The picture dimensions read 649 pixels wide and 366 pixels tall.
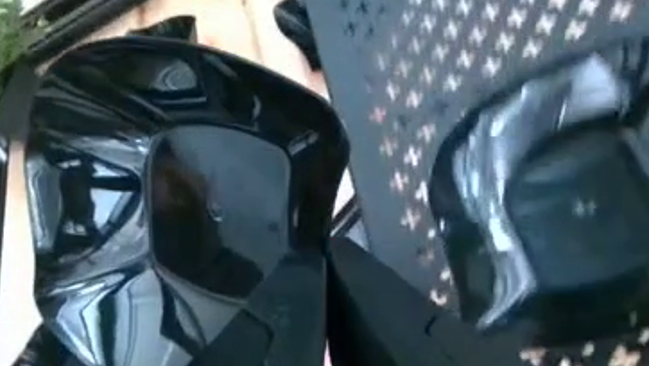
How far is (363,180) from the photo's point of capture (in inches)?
9.25

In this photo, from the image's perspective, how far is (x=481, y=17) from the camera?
0.785 feet

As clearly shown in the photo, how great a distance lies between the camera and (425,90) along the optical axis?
0.24 metres

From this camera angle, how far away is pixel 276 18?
462mm

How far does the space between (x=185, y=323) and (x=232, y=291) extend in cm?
1.1

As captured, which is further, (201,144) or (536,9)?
(536,9)

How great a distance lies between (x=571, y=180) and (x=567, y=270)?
1.13 inches

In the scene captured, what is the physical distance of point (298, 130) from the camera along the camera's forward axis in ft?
0.37

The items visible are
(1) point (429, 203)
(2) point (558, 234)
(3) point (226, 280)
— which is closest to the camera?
(3) point (226, 280)

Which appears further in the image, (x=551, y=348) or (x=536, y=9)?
(x=536, y=9)

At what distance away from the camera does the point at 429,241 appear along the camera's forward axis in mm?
215

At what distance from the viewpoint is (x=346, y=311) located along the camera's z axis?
0.08m

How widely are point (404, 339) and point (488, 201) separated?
13.4 centimetres

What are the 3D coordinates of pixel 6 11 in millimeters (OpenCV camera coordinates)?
(-271, -146, 465)

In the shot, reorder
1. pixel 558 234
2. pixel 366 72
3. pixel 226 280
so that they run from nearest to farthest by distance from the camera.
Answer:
pixel 226 280 < pixel 558 234 < pixel 366 72

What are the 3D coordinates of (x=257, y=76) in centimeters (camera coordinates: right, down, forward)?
(-1.3, -2.1, 11.3)

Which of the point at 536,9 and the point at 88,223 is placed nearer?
the point at 88,223

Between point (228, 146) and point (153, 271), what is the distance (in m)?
0.03

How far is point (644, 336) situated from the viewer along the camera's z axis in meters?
0.18

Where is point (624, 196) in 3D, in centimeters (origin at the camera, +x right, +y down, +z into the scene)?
(8.7, 0.4, 17.8)

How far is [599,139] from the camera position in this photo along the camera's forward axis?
0.19 meters

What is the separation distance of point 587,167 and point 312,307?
0.14 metres

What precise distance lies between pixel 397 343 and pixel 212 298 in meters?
0.05
